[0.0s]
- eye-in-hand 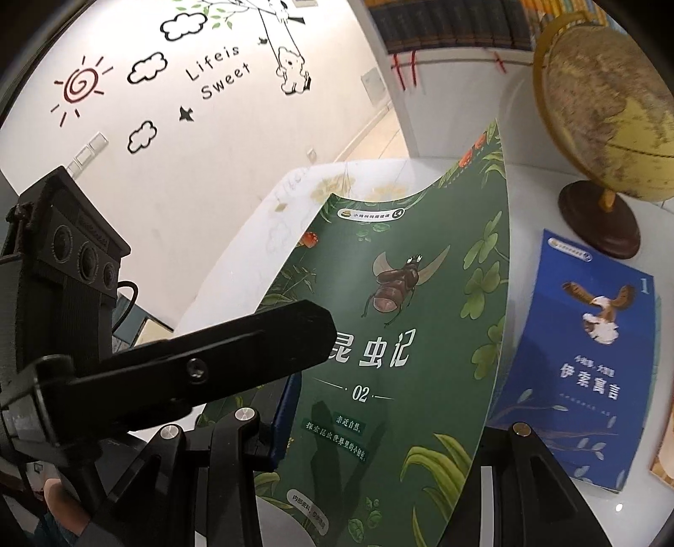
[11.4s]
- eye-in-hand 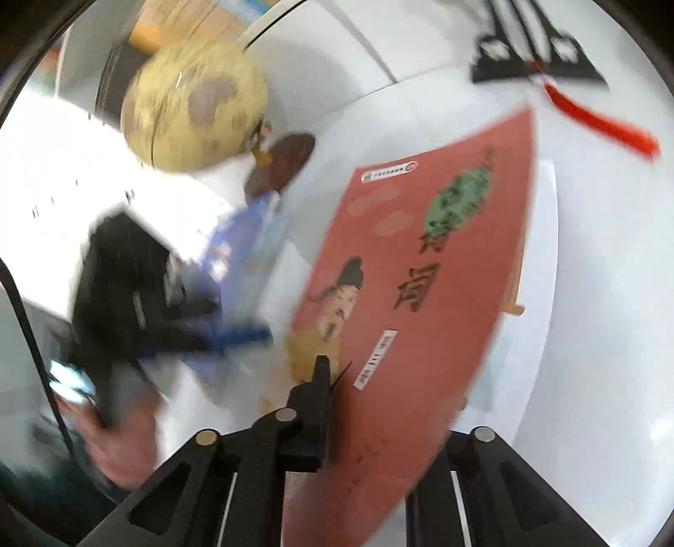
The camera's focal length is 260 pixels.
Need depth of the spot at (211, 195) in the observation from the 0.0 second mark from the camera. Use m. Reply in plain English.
In camera coordinates, the spot at (211, 195) in the observation from the 0.0 second mark has a depth of 1.153 m.
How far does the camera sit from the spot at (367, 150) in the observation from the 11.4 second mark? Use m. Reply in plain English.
Relative to the camera, the spot at (367, 150) in the observation from the 11.4 second mark sits at a depth of 0.275 m.
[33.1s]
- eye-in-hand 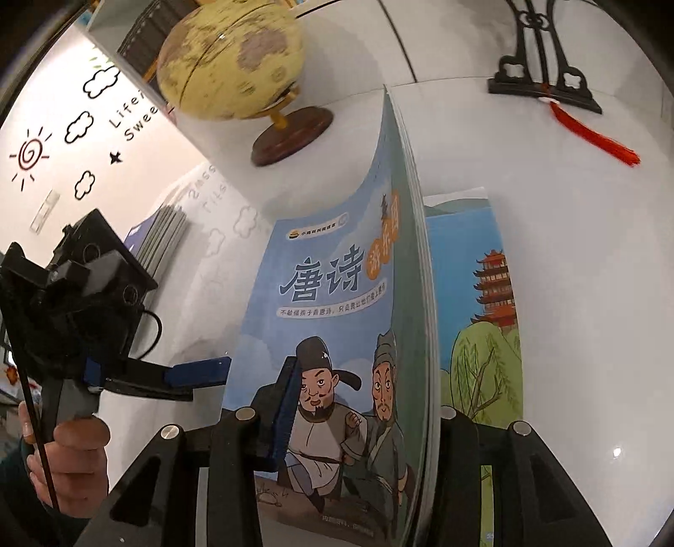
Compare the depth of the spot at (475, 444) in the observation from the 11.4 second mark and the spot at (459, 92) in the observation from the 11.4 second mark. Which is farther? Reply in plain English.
Given the spot at (475, 444) in the observation from the 11.4 second mark and the spot at (459, 92) in the observation from the 11.4 second mark, the farther one from the lens is the spot at (459, 92) in the observation from the 11.4 second mark.
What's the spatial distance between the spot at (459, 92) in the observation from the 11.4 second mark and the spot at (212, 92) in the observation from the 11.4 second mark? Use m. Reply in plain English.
Going straight from the spot at (459, 92) in the observation from the 11.4 second mark to the spot at (212, 92) in the observation from the 11.4 second mark covers 0.284 m.
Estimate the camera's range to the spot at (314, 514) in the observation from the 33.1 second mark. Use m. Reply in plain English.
The spot at (314, 514) in the observation from the 33.1 second mark appears at a camera distance of 0.101 m.
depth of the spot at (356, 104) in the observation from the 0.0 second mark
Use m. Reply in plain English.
The spot at (356, 104) in the observation from the 0.0 second mark is at a depth of 1.929 m.
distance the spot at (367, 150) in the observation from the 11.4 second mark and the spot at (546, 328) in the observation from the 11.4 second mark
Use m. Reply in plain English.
The distance of the spot at (367, 150) in the observation from the 11.4 second mark from the spot at (546, 328) in the observation from the 11.4 second mark is about 0.268 m.
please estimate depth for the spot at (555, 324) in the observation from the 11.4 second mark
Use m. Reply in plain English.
The estimated depth of the spot at (555, 324) in the observation from the 11.4 second mark from the camera is 0.113 m.
